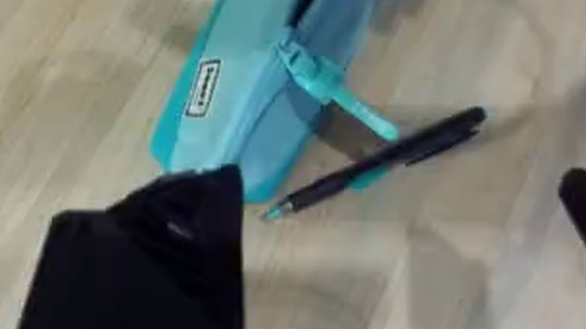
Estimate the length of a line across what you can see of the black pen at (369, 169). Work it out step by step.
True span ≈ 14.2 cm
Edges: (264, 218), (484, 117)
Span in the image = sqrt((484 - 264)^2 + (218 - 117)^2) = 242 px
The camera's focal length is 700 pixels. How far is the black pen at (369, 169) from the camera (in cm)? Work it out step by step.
Distance = focal length * true span / span in the image = 700 * 14.2 / 242 = 41.1 cm
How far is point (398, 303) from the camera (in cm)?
38.8
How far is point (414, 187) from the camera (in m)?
0.41
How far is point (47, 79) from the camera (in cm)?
42.1
